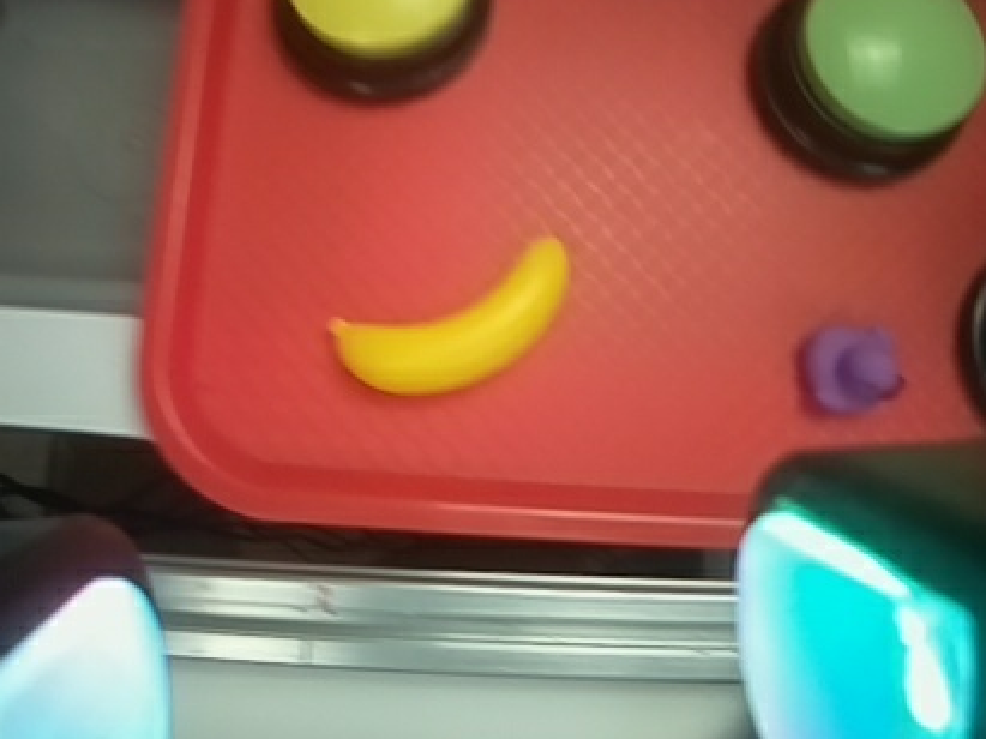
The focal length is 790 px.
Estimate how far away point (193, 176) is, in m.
0.291
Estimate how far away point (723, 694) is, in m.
0.273
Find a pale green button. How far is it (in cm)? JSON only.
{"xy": [896, 53], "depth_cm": 27.8}
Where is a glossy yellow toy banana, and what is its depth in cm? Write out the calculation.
Location: (459, 351)
Edges: (353, 372), (568, 287)
Size in the image = sqrt((568 - 353)**2 + (372 - 287)**2) = 231 px
True size ~ 8.1 cm
Distance = focal length * true size / size in the image = 790 * 8.1 / 231 = 27.7 cm
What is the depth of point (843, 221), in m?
0.303
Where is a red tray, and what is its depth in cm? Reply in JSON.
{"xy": [598, 125], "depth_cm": 30.8}
